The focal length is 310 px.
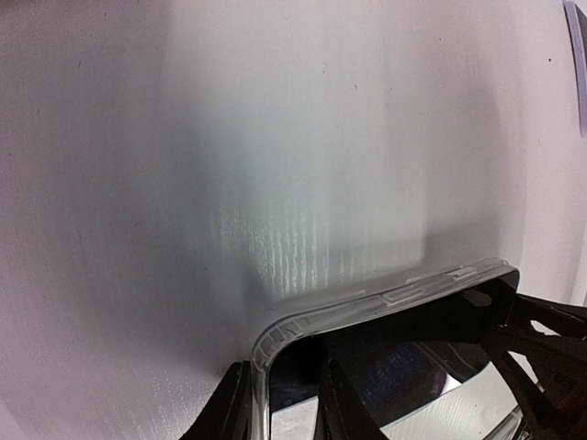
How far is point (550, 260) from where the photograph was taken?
0.690 feet

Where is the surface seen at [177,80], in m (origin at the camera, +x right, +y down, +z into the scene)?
(-0.030, -0.036, 0.071)

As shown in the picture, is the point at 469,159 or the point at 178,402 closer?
the point at 178,402

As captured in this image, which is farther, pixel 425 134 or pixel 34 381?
pixel 425 134

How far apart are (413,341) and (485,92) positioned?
4.77 inches

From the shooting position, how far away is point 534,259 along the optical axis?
18.6 cm

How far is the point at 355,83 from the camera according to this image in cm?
9.4

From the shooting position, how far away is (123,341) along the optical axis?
0.077 metres

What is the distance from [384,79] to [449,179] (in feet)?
0.172

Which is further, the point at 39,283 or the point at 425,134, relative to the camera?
the point at 425,134

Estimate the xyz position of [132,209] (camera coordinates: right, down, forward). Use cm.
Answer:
(-4.1, -0.2, 7.3)

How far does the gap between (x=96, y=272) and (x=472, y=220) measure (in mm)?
153

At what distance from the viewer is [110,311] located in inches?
2.91

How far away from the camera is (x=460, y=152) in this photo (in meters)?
0.123

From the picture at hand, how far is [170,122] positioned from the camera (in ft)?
0.239

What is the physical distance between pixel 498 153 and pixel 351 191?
0.327 feet

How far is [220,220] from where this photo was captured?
8.3 cm

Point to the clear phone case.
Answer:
(385,298)
